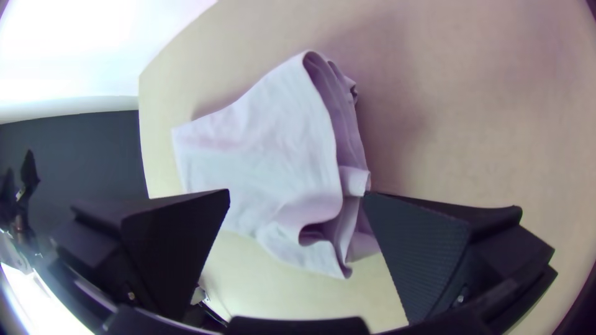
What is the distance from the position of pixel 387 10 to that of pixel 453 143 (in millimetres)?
128

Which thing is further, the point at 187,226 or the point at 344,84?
the point at 344,84

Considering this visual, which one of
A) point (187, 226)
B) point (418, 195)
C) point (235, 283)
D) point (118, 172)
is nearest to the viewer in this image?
point (187, 226)

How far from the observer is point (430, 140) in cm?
14.8

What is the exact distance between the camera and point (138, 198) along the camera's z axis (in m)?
1.251

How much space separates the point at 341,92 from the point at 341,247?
116mm

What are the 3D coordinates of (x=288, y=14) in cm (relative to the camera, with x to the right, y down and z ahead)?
(-1.0, -14.4, 21.1)

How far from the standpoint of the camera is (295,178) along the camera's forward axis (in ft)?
0.546

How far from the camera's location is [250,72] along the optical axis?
0.251 meters

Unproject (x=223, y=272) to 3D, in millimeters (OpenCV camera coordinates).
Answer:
(-151, 268, 359)

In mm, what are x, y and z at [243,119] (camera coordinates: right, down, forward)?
(-48, -20, 185)

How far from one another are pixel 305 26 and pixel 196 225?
20.6 centimetres

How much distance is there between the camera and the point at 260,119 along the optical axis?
170 mm

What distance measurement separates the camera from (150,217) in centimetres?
4.9

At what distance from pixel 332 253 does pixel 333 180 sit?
6.0cm

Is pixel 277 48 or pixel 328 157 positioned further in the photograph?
pixel 277 48

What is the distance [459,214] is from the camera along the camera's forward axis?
4.6cm

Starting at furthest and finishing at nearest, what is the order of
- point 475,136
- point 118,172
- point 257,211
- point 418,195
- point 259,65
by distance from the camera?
point 118,172 > point 259,65 > point 257,211 > point 418,195 > point 475,136

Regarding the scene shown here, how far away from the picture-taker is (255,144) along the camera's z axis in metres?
0.178

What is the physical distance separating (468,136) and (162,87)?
22.31 inches

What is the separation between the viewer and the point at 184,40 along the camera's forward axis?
0.355 m

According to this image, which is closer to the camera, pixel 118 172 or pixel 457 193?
pixel 457 193

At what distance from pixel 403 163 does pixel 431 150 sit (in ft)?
0.088
